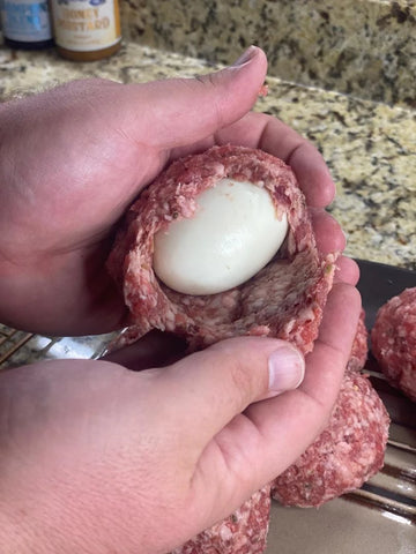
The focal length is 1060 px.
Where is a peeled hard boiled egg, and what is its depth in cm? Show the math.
Position in the image: (220, 240)
Opposite edges: (161, 279), (273, 204)
Apparent size = sqrt((273 - 161)^2 + (279 - 204)^2) = 135 px
Actual size: about 5.1 cm
Distance = focal length * actual size / apparent size = 1060 * 5.1 / 135 = 40.0 cm
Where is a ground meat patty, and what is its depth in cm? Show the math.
Position in the image: (246, 302)
Opposite edges: (124, 229), (327, 291)
Apparent size = sqrt((327 - 124)^2 + (291 - 229)^2) = 212 px
Actual size: about 8.1 cm
Distance = focal length * actual size / apparent size = 1060 * 8.1 / 212 = 40.5 cm
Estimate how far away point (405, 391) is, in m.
0.458
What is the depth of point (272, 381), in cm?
36.0
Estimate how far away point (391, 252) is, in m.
0.537
